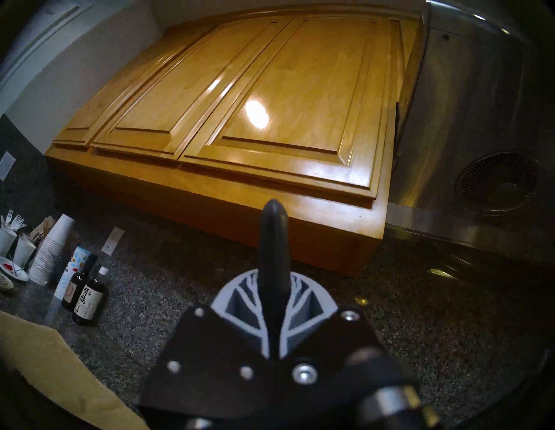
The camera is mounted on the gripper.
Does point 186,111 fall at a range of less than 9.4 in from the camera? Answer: Nope.
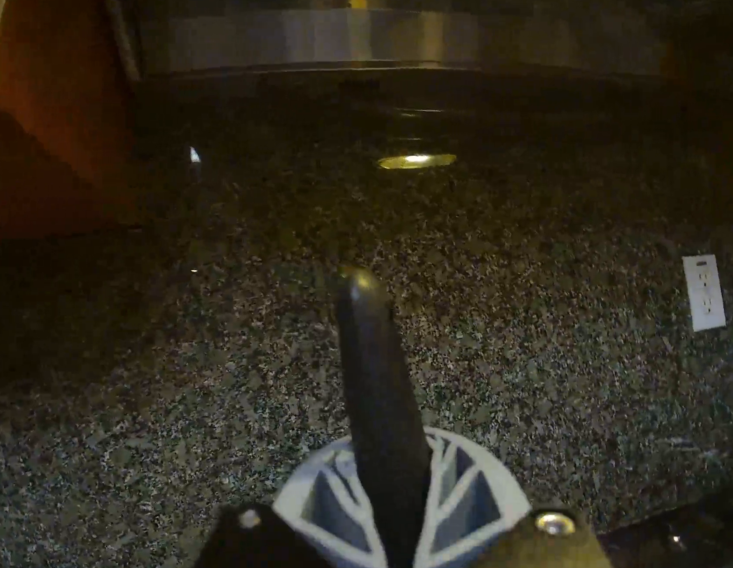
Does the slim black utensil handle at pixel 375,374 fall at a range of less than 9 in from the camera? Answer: Yep.
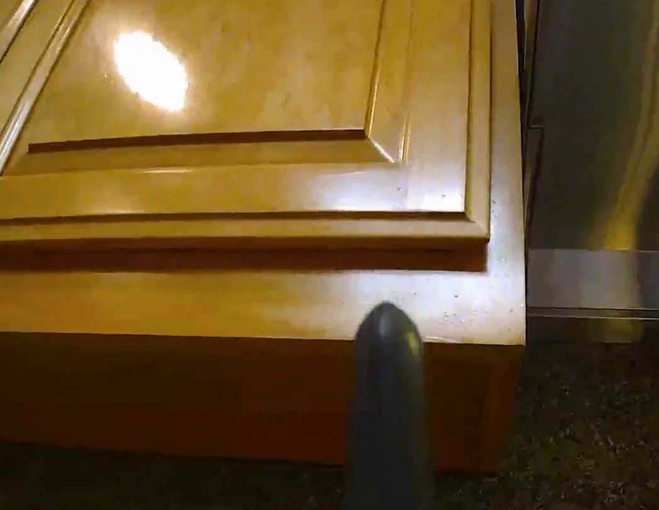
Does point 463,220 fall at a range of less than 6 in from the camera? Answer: Nope.
